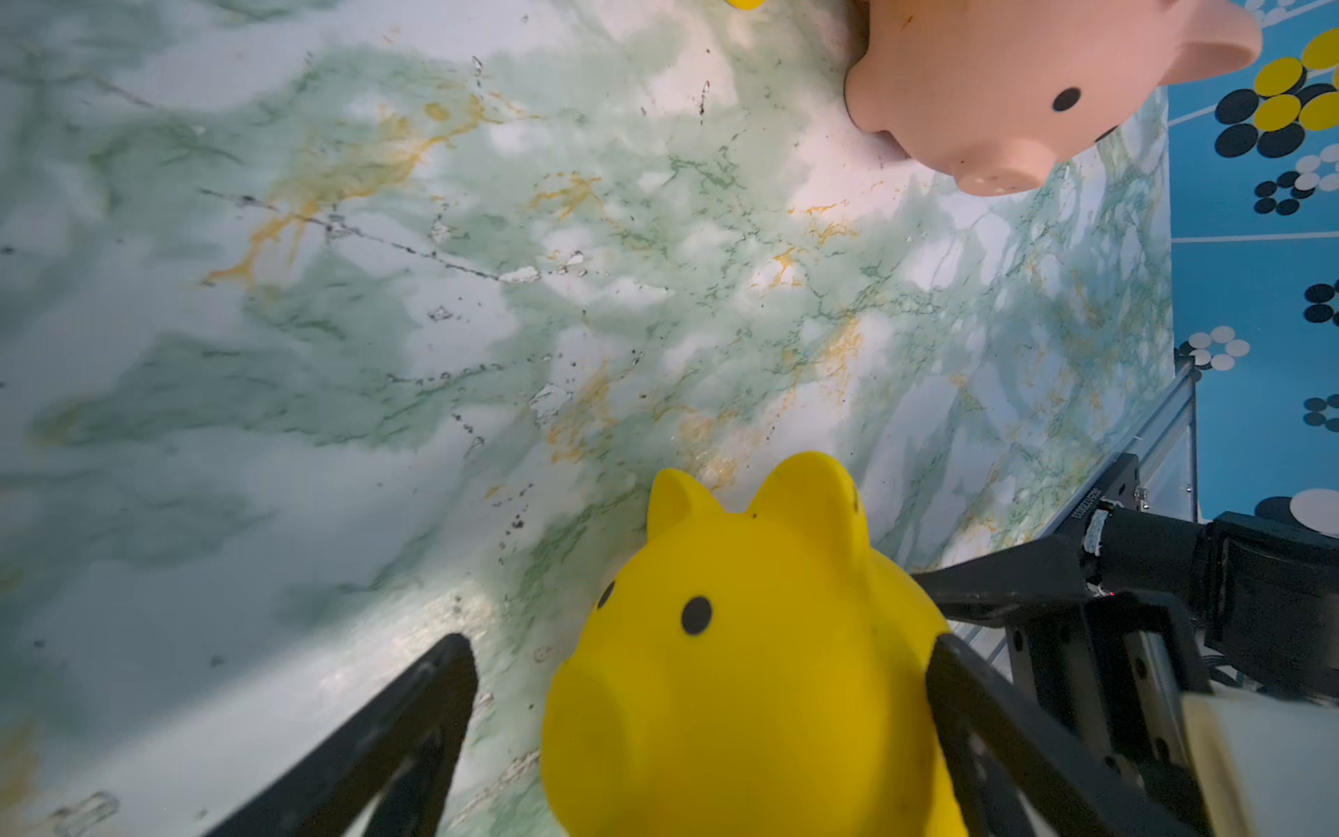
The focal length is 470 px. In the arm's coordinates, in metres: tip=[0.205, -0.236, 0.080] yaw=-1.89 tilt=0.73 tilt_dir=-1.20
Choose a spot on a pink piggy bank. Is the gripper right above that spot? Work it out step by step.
Pink piggy bank: pixel (1029, 87)
Where the gripper would land: (691, 659)
Offset right in the image ≈ 0.127 m
Offset up in the image ≈ 0.142 m
Image right, in the arm's axes = (cos(yaw), sin(yaw)) = (cos(-1.89), sin(-1.89)) = (-0.314, -0.949)
Image up, in the arm's axes = (-sin(yaw), cos(yaw)) = (0.949, -0.314)
Move = offset right · image right + offset up · image up = 0.127 · (-0.314, -0.949) + 0.142 · (0.949, -0.314) = (0.095, -0.165) m
New position = tip + move = (0.205, -0.236) + (0.095, -0.165) = (0.300, -0.401) m
Distance to move = √(0.095² + (-0.165)²) = 0.190 m
Lined up (within 0.02 m)? 0.190 ≥ 0.02, so no
